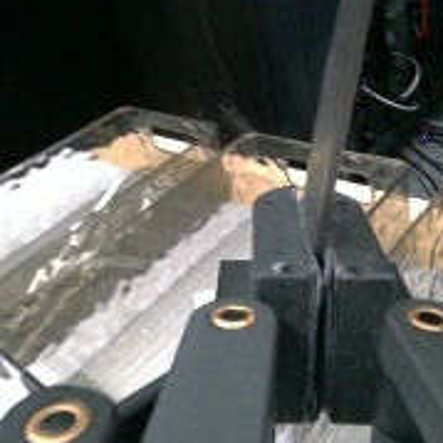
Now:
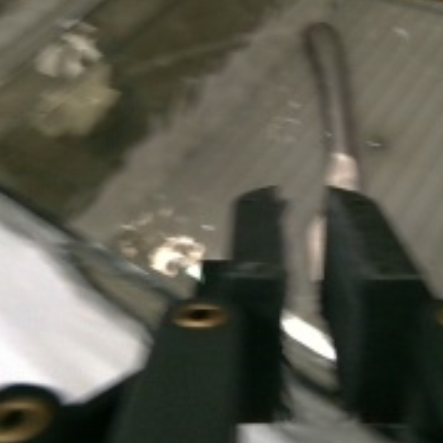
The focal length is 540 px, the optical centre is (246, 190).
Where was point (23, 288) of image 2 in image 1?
out of view
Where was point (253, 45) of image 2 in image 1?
hidden
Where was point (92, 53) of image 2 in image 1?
hidden
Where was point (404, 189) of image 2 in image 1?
out of view
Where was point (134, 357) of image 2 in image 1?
out of view
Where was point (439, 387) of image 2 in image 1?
on the gripper
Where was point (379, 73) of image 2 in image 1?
out of view
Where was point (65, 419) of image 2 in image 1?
on the gripper
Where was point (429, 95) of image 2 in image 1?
out of view
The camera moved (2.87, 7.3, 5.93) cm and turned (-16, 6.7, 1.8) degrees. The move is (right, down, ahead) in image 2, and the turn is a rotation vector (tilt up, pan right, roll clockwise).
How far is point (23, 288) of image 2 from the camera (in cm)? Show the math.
Same point in image 1: out of view, so can't triangulate
Estimated depth: about 22.7 cm
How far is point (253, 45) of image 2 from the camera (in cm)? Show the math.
Same point in image 1: hidden, so can't triangulate
Estimated depth: about 28.0 cm
